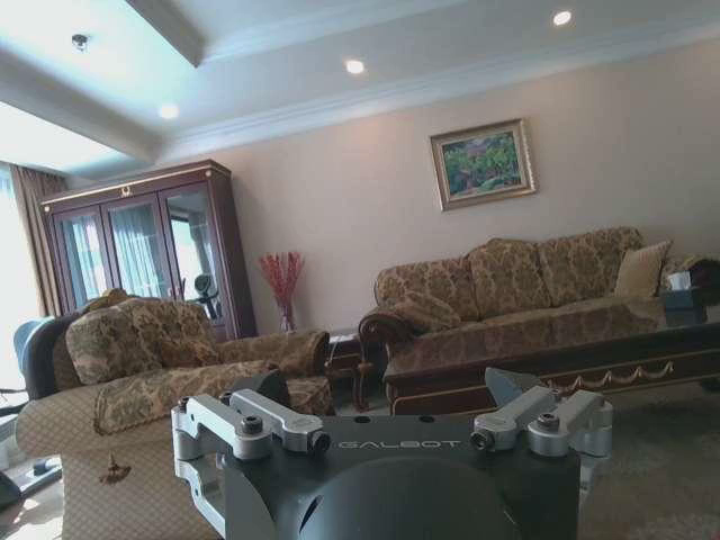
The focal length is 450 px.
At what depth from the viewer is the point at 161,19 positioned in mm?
2456

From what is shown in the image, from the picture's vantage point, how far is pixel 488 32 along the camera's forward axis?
10.357ft

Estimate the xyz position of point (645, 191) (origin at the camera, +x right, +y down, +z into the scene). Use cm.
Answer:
(224.7, -67.6, 348.6)

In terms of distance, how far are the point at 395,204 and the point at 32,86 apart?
8.459ft

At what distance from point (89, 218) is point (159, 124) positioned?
0.958 metres

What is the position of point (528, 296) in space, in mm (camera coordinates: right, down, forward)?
(1228, 145, 3268)

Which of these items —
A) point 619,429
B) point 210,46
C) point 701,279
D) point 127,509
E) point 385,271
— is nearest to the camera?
point 127,509

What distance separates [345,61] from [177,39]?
115.6 centimetres

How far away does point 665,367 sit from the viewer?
5.203ft

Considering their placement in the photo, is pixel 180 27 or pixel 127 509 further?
pixel 180 27

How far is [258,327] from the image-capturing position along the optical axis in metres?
3.812

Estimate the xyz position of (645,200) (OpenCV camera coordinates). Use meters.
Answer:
(2.246, -0.605, 3.485)

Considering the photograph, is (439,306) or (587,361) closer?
(587,361)

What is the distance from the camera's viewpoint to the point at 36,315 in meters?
3.459

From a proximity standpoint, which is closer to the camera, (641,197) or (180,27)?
(180,27)

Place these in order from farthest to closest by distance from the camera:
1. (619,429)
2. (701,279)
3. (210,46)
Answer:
(210,46)
(701,279)
(619,429)

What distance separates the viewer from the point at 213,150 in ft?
12.709

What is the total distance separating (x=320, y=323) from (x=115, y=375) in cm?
209.2

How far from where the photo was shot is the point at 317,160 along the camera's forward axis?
3780 mm

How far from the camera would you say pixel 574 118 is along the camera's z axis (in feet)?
11.652

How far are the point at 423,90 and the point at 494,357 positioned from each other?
107.78 inches

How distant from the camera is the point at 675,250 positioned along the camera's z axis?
11.227ft

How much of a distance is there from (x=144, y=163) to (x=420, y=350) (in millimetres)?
3113
